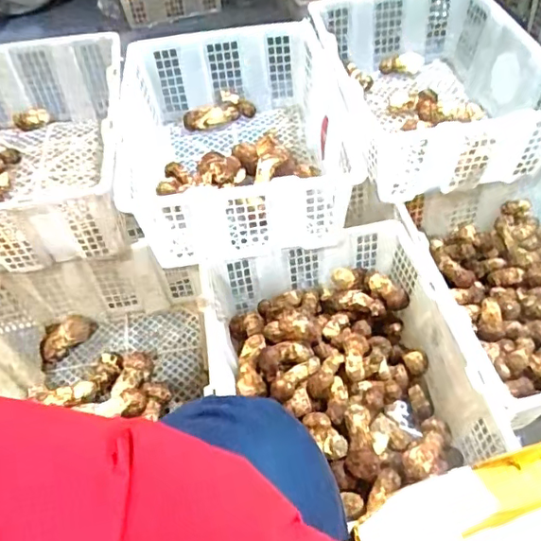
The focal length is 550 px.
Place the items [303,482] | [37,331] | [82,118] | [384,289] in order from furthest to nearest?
[82,118] → [37,331] → [384,289] → [303,482]

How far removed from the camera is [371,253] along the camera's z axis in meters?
0.951

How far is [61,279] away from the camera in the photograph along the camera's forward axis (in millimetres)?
952

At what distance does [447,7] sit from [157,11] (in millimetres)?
1008

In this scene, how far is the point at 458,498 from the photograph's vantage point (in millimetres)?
342

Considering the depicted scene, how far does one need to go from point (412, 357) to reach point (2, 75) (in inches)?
36.76

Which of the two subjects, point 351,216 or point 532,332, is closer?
point 532,332

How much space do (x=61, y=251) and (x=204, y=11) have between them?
1215 mm

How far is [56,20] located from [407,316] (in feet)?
5.419

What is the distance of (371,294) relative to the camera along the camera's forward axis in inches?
36.94

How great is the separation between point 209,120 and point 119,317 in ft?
1.377

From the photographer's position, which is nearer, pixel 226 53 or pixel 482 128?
pixel 482 128

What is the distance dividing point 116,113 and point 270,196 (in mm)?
340

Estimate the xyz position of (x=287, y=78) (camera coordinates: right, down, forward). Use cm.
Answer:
(3.4, -39.2, 112.0)

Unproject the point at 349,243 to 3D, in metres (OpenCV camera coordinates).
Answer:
(0.132, -0.045, 0.907)

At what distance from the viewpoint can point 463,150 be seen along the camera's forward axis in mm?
870

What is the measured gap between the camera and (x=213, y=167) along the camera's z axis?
3.093ft

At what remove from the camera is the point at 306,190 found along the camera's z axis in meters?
0.763

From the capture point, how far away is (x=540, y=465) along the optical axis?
0.364 m

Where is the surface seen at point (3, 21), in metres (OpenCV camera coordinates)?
(-0.883, -0.824, 1.843)

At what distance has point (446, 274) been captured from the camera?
37.02 inches

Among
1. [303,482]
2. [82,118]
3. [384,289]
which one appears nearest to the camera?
[303,482]

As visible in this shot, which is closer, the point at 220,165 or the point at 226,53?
the point at 220,165
